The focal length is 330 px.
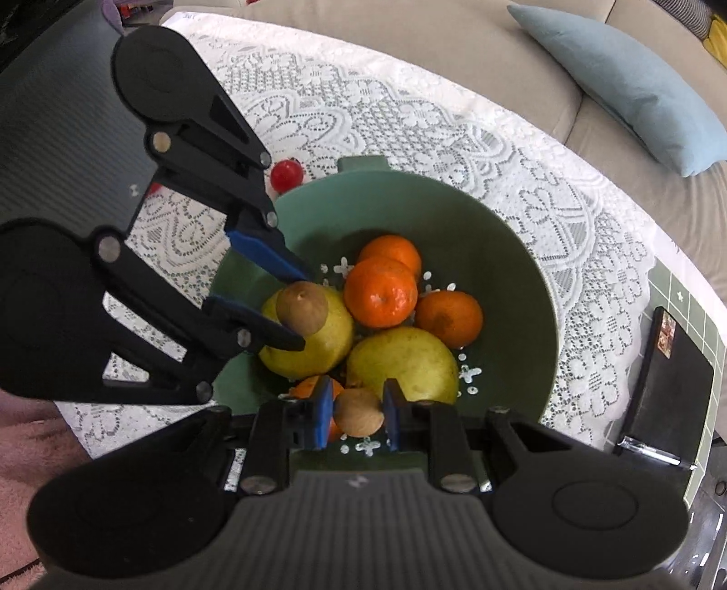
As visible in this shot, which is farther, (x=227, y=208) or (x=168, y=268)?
(x=168, y=268)

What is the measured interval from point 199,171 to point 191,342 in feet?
0.193

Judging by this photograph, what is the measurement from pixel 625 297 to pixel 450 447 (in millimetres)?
326

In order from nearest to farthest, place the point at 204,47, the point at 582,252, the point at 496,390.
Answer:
the point at 496,390 → the point at 582,252 → the point at 204,47

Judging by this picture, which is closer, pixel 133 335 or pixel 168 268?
pixel 133 335

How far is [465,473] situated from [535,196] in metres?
0.331

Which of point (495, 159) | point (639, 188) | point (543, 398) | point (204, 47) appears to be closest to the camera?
point (543, 398)

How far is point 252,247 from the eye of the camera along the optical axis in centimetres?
14.2

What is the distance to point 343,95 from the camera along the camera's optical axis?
34.7cm

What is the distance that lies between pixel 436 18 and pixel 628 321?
1.903ft

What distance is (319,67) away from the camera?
14.61 inches

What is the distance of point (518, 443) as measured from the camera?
70 millimetres

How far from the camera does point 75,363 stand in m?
0.063

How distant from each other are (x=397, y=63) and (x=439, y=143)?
6.91 inches

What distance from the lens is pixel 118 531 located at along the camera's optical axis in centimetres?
3.4

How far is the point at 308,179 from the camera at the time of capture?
11.72 inches

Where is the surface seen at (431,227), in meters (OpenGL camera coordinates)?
(0.050, 0.054, -0.226)

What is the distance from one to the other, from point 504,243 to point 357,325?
106 millimetres

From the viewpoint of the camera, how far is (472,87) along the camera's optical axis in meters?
0.387

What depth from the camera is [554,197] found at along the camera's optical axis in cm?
31.0

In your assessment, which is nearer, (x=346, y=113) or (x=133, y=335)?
(x=133, y=335)

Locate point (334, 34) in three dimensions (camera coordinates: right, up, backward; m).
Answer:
(-0.039, 0.441, -0.423)

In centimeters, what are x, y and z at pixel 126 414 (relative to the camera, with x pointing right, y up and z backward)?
(-18.6, -8.8, -21.7)
